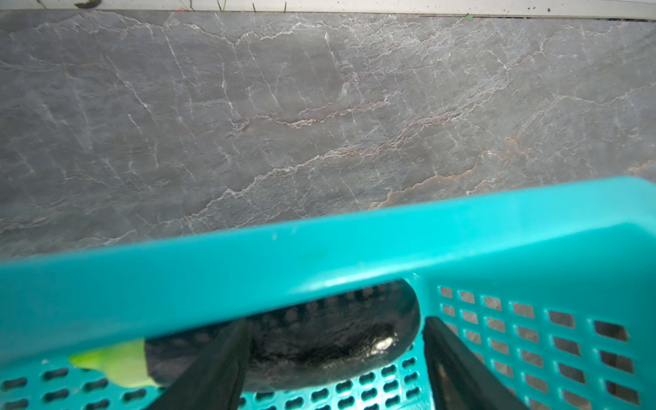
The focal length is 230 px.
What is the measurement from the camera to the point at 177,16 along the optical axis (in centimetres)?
13.9

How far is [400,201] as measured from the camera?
0.544ft

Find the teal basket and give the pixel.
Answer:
[319, 256]

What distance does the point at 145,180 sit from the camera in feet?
0.41

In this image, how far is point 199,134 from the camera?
0.14 metres

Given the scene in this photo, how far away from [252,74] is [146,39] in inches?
2.34

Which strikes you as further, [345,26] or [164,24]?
[345,26]

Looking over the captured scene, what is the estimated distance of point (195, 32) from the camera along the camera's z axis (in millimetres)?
141

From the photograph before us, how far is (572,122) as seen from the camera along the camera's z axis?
0.726ft

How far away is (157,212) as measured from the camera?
0.13 metres

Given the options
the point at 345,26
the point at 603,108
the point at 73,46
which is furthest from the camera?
the point at 603,108

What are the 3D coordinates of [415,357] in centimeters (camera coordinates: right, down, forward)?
(5.6, 9.8, 15.4)

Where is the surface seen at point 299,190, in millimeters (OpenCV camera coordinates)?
(-20, -7, 148)

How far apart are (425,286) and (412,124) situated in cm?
10.9

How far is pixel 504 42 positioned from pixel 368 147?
0.17m

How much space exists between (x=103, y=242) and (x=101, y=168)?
36mm

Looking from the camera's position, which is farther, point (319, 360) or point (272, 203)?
point (272, 203)

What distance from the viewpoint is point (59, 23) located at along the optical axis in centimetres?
12.4
